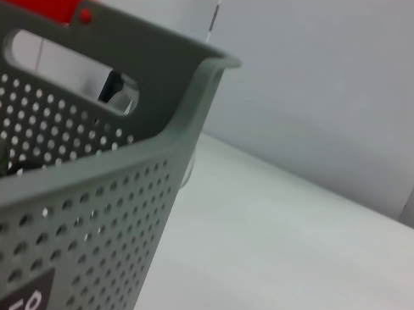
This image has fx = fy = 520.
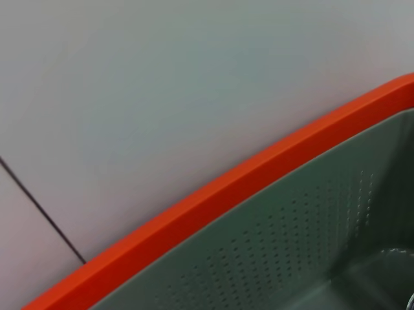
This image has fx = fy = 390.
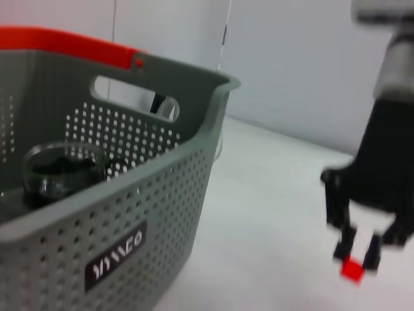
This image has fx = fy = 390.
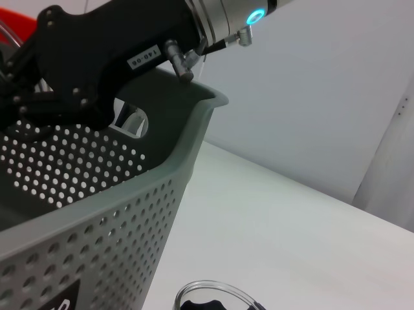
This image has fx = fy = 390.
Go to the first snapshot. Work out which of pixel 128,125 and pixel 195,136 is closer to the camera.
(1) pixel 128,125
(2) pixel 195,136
2
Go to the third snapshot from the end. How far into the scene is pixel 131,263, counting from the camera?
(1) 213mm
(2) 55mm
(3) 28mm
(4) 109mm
1
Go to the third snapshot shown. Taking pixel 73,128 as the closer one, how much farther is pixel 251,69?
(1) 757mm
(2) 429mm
2
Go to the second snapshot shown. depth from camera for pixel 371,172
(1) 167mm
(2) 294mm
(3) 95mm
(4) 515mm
2
